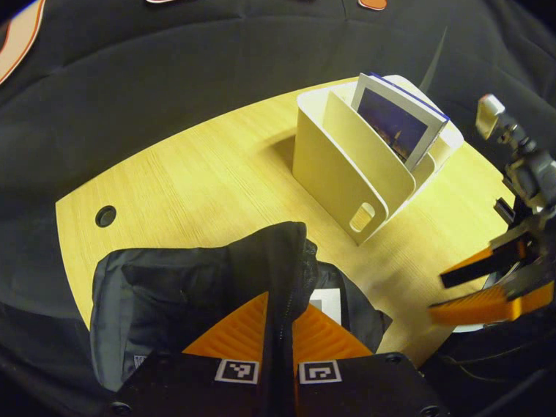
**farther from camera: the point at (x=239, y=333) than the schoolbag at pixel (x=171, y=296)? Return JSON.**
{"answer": false}

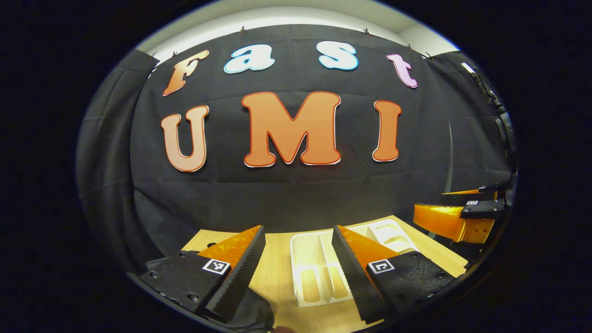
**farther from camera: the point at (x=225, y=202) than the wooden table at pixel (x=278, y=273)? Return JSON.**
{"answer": true}

